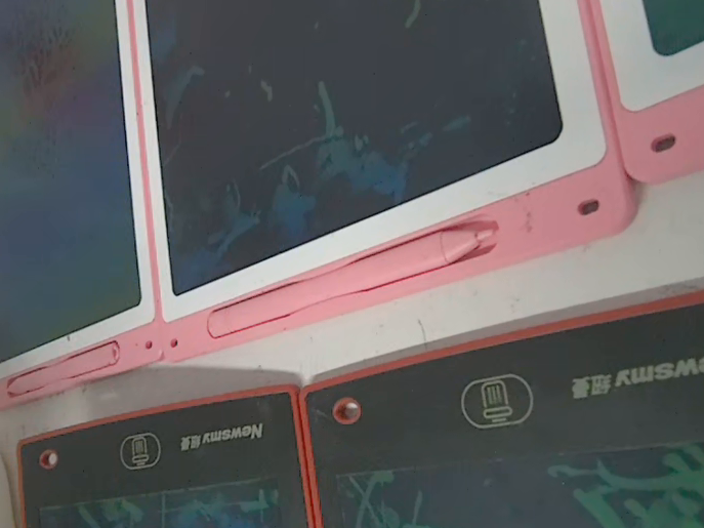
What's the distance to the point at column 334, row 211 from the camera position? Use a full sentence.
The camera is separated from the point at column 334, row 211 by 8.8 inches.
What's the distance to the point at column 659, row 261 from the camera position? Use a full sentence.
The camera is separated from the point at column 659, row 261 by 6.7 inches.
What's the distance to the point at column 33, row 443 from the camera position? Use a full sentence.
The camera is separated from the point at column 33, row 443 by 12.8 inches.
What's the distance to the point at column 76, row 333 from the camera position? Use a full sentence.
The camera is separated from the point at column 76, row 333 by 12.3 inches.
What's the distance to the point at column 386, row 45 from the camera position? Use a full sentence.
The camera is separated from the point at column 386, row 45 by 8.5 inches.
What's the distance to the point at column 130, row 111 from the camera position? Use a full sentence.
The camera is separated from the point at column 130, row 111 by 11.7 inches.
